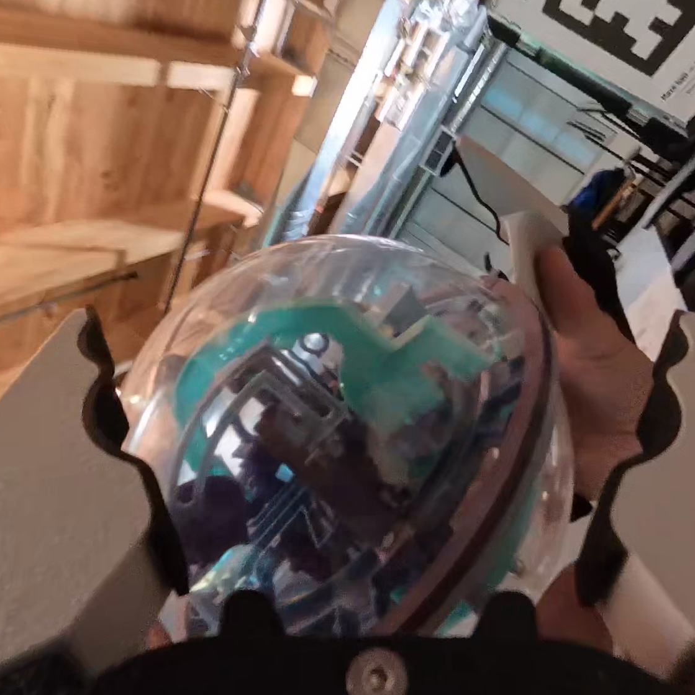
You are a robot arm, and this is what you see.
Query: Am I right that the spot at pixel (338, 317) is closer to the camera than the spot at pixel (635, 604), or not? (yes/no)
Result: No.
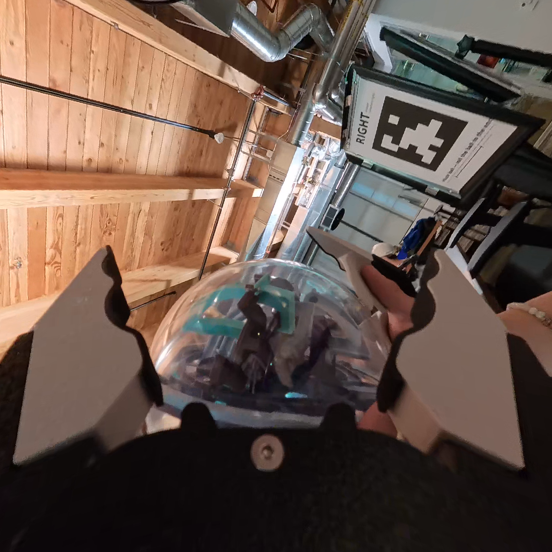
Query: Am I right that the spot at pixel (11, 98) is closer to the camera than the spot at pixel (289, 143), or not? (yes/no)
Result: Yes.
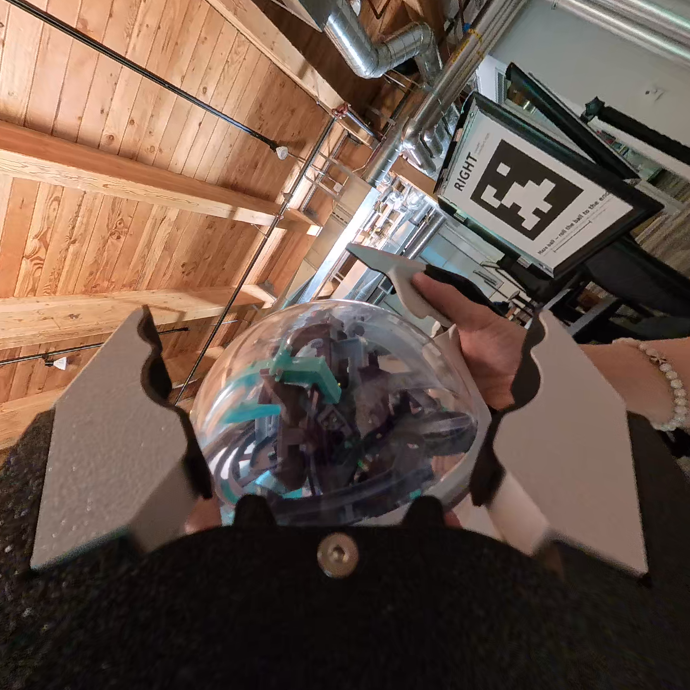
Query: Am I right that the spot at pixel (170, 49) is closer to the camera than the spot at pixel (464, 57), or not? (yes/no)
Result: Yes.
